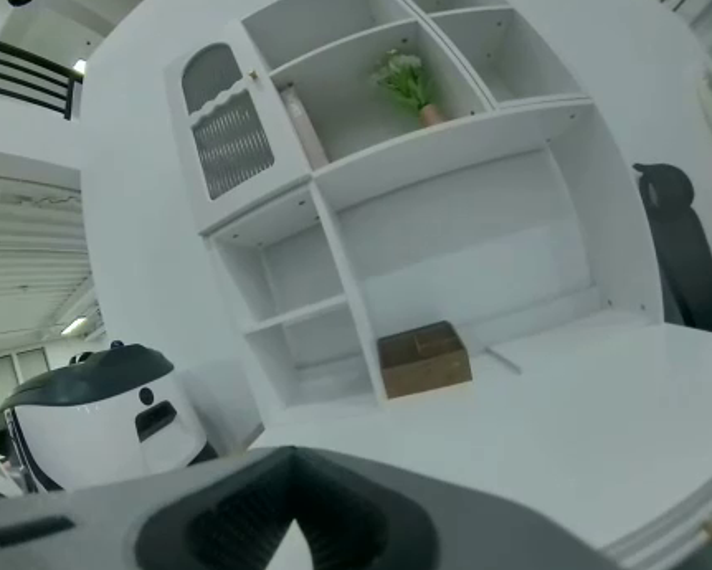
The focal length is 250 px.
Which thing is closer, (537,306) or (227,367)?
(537,306)

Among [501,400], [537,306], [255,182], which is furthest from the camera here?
[537,306]

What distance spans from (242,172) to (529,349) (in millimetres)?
770

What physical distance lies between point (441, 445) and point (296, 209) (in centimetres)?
54.2

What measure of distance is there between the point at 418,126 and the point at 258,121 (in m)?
0.419

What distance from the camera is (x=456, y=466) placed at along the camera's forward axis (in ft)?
0.847

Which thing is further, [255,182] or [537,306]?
[537,306]

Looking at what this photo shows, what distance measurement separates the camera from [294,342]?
74.0 centimetres

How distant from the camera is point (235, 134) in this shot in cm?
50.4

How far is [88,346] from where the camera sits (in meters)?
3.234

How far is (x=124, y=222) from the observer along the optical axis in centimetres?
84.9

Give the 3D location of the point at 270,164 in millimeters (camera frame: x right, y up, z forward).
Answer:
(-170, 259, 490)

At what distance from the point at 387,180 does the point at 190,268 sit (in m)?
0.725

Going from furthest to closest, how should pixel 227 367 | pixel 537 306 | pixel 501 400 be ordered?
pixel 227 367 → pixel 537 306 → pixel 501 400

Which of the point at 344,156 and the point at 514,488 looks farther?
the point at 344,156

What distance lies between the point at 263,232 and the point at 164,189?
61.5cm

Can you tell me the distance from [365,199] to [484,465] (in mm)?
647

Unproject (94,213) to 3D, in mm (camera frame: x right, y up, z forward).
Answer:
(-1334, 450, 887)

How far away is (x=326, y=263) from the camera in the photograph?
0.726m

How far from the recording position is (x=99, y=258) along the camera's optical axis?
2.879 ft

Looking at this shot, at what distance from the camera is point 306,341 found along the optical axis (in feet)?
2.413

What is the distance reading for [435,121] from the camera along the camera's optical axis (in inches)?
23.01

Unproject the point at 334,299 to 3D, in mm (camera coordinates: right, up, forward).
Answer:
(-41, -28, 482)
